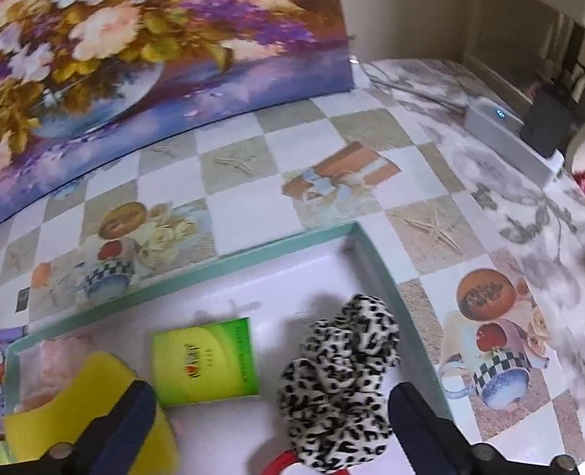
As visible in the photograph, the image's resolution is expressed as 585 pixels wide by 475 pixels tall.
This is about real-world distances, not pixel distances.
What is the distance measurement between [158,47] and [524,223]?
383 millimetres

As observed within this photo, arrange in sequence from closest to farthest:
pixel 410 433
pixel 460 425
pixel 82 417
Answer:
pixel 410 433 → pixel 82 417 → pixel 460 425

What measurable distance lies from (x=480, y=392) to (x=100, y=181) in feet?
1.31

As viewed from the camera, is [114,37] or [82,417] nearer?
[82,417]

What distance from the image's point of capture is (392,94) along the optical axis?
34.7 centimetres

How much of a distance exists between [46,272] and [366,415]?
0.31m

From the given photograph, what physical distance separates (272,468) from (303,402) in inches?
1.67

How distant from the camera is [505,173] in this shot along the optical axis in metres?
0.27

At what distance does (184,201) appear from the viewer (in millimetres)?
274

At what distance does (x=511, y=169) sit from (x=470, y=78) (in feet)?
0.64

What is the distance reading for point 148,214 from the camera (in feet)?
0.89

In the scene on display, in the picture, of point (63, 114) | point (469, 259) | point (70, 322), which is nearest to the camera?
point (70, 322)

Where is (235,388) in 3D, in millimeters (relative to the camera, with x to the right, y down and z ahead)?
(-31, 82, 161)

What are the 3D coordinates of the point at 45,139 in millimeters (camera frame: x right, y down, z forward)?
(-275, -128, 281)

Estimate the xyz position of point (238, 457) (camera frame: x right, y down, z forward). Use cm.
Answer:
(-3.0, 12.8, 15.6)

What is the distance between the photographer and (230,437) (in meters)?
0.16

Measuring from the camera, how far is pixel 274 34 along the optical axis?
11.61 inches

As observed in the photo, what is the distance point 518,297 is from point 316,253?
0.525 feet

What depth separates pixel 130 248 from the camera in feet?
0.83

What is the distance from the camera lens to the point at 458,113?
0.33 m

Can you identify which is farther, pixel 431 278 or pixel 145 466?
pixel 431 278

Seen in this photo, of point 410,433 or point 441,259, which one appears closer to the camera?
point 410,433

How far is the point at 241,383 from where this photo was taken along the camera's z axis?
162mm
